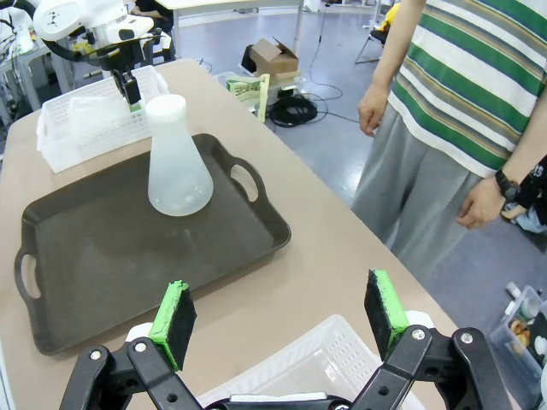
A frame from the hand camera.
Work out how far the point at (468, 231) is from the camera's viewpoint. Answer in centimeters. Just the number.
161.1

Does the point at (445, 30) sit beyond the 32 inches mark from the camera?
No

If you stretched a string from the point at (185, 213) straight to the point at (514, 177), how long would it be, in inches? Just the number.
22.5

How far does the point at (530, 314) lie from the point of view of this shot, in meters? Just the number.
1.158

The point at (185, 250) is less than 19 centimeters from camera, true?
No

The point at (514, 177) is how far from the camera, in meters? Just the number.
0.442

